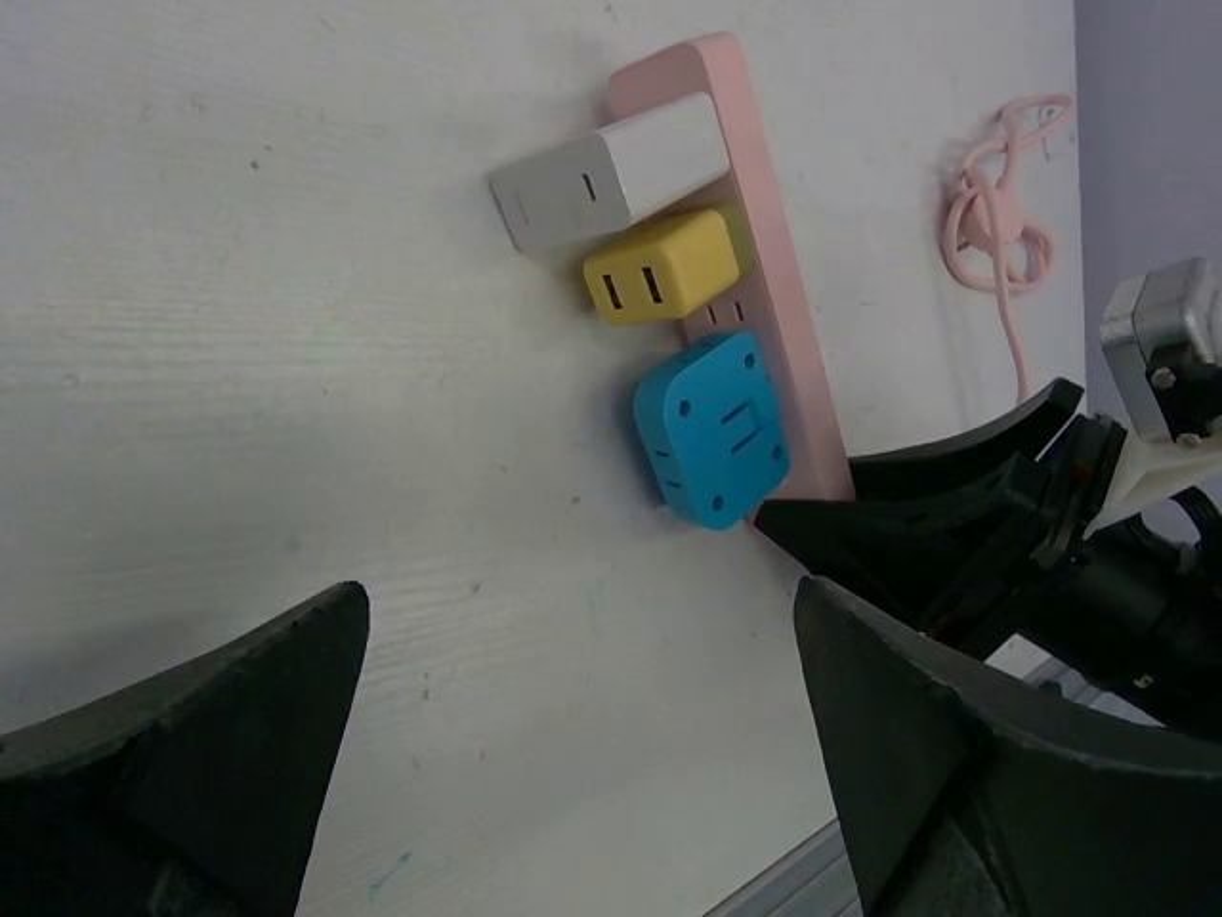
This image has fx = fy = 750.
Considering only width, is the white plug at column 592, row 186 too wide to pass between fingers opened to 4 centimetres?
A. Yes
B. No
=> B
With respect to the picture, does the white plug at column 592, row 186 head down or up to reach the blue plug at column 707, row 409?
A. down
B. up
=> A
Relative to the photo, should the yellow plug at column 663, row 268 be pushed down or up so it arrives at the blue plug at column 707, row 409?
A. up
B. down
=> B
